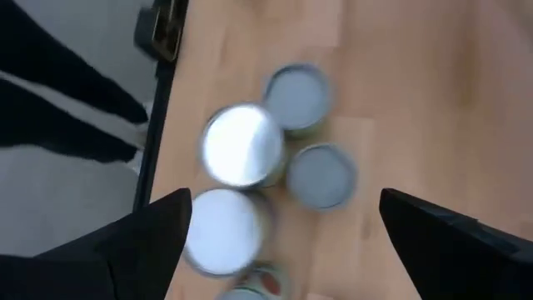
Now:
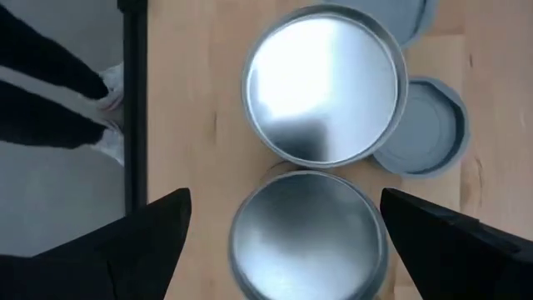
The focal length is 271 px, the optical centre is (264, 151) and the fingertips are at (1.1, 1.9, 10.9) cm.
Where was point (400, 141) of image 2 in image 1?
[312, 183]
